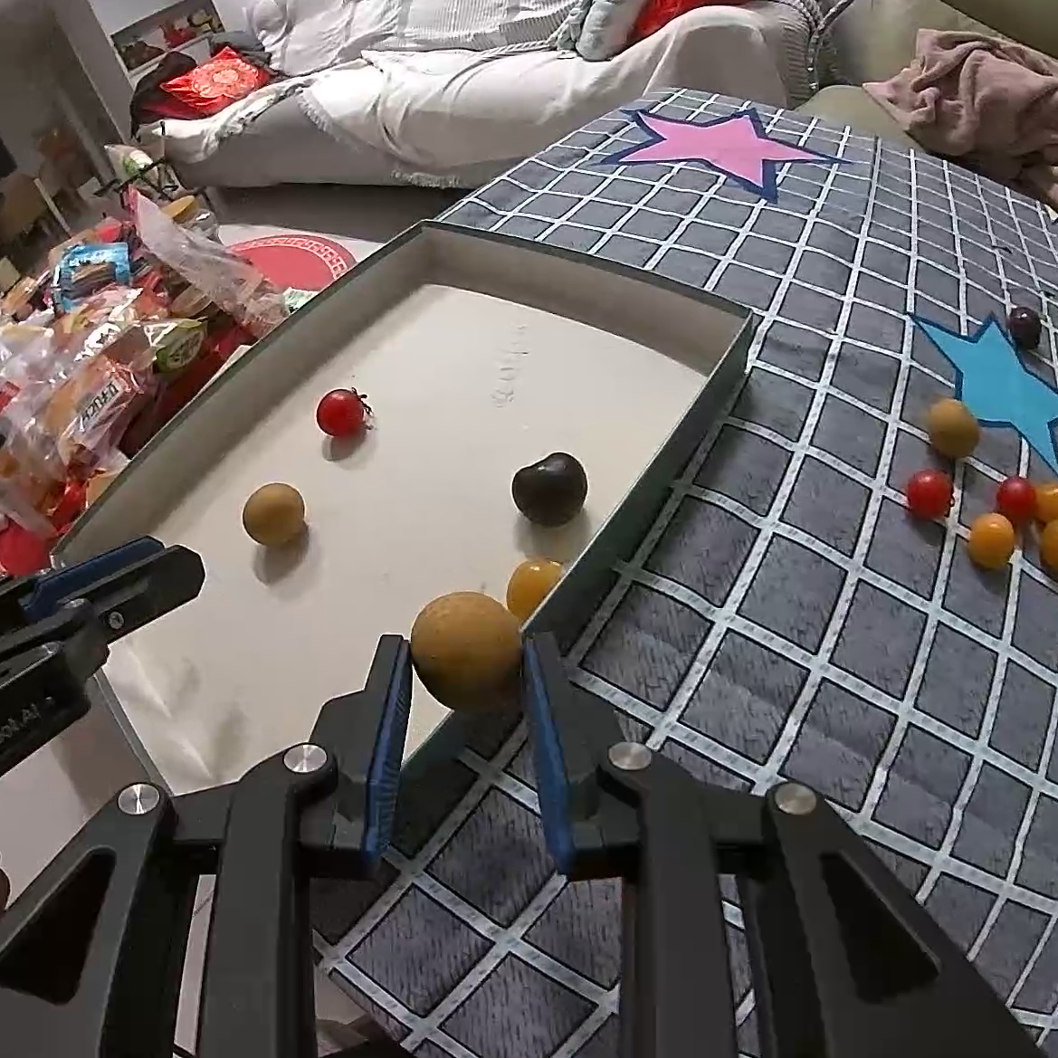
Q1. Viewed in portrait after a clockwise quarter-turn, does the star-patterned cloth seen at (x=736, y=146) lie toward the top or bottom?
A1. bottom

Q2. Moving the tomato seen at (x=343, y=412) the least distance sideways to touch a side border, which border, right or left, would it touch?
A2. left

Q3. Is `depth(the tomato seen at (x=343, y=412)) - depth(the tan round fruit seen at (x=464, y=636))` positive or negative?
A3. positive

